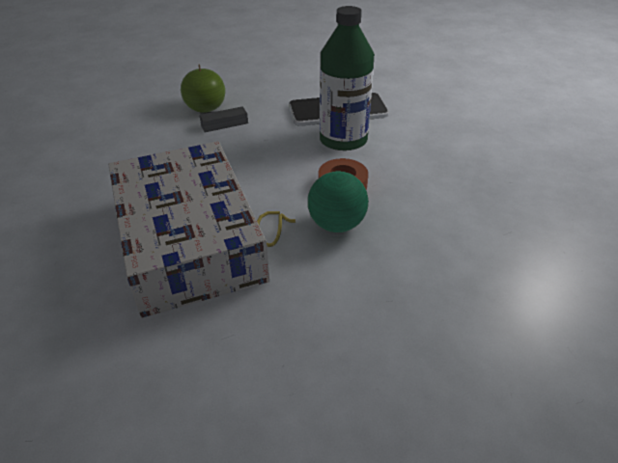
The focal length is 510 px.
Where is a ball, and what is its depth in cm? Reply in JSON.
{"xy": [337, 202], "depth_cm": 52.8}
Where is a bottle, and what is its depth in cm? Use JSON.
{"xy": [346, 83], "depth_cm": 63.2}
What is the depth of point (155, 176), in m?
0.558
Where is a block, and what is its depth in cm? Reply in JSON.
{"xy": [223, 119], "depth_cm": 73.2}
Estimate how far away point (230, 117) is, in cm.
73.4
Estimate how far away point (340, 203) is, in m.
0.528
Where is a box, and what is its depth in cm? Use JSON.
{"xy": [185, 228], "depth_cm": 49.4}
